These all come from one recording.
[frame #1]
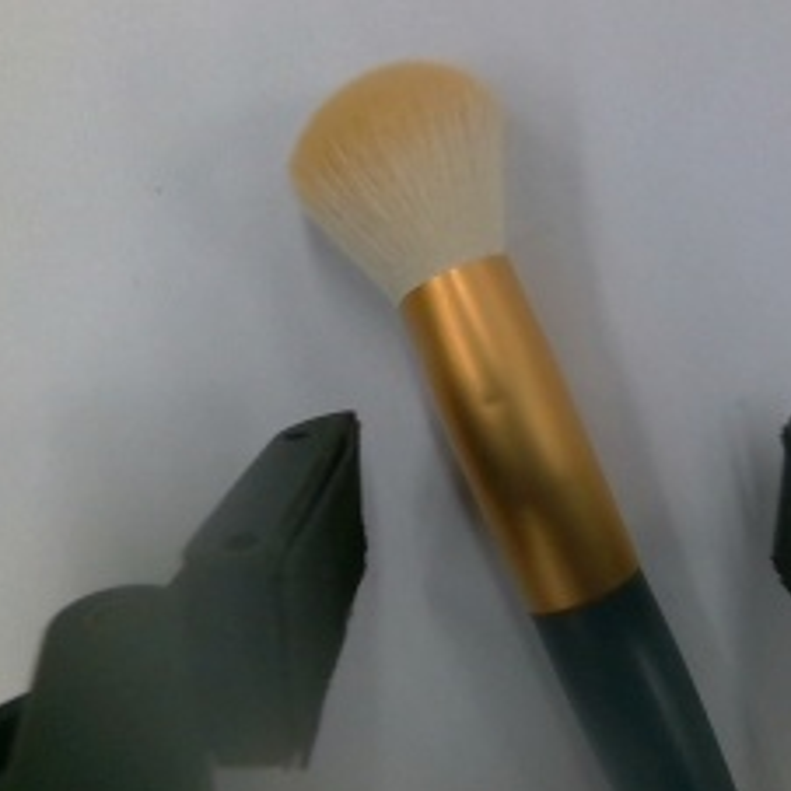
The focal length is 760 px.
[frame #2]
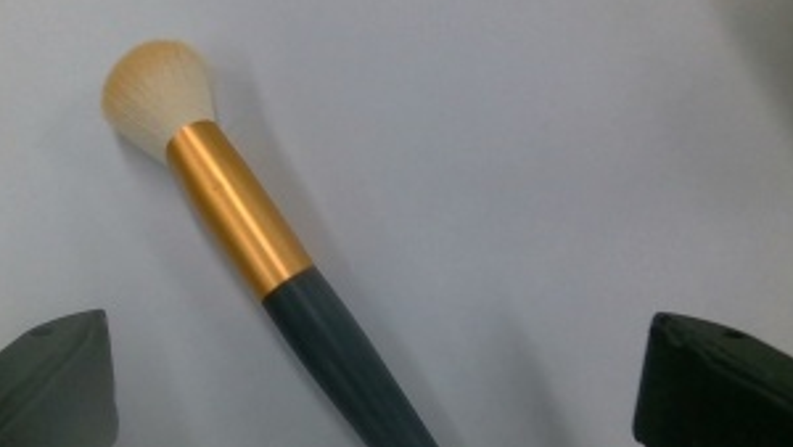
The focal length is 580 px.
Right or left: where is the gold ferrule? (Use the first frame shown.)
right
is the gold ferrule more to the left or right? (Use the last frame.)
left
